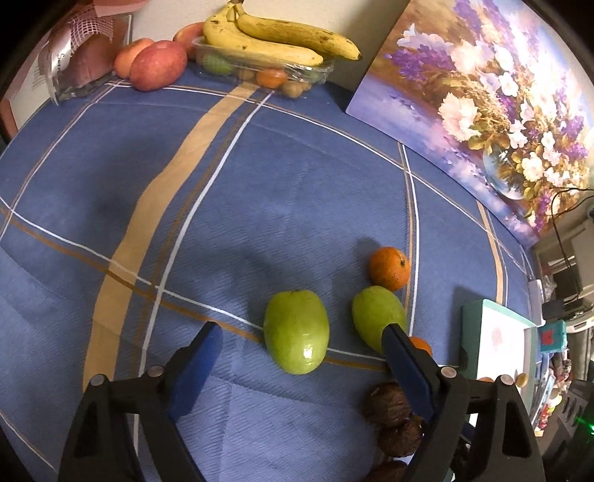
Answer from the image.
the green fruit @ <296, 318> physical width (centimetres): 3.6
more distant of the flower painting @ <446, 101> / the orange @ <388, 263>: flower painting
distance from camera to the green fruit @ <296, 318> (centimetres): 11.8
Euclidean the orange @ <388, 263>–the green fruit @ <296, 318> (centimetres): 8.8
